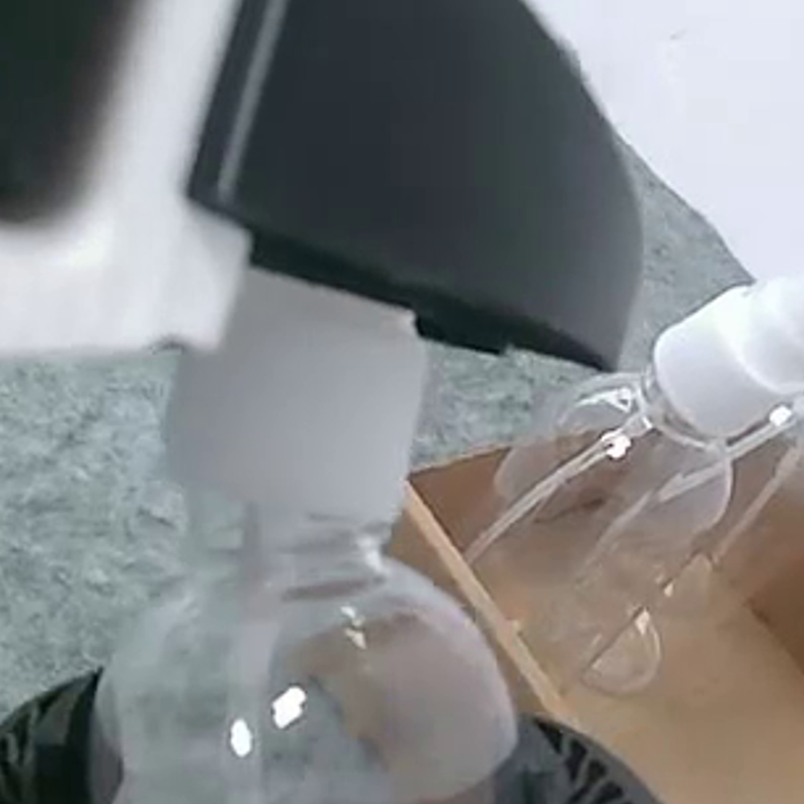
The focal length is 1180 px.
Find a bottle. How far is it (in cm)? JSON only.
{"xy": [311, 794], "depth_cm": 10.3}
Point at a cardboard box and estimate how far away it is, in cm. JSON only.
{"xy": [794, 715], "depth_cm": 34.4}
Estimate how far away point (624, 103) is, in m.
0.55
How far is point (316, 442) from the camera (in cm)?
10.0
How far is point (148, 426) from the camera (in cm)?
30.9
